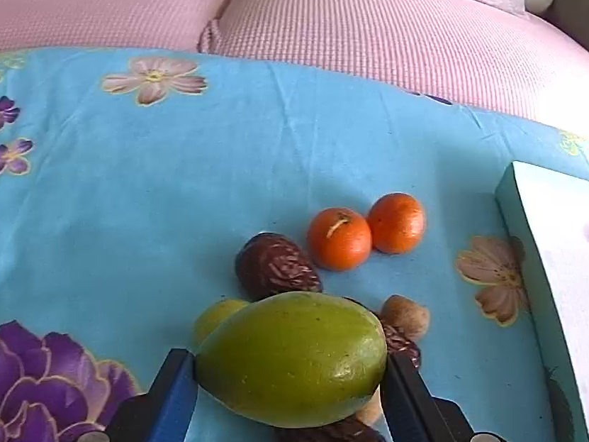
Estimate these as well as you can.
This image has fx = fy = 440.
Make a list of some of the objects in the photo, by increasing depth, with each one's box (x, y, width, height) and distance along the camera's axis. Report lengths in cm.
brown nut: [354, 388, 29, 38], 17.2 cm
brown nut: [380, 317, 42, 53], 19.4 cm
brown nut: [379, 294, 51, 48], 20.6 cm
brown nut: [235, 232, 87, 69], 20.8 cm

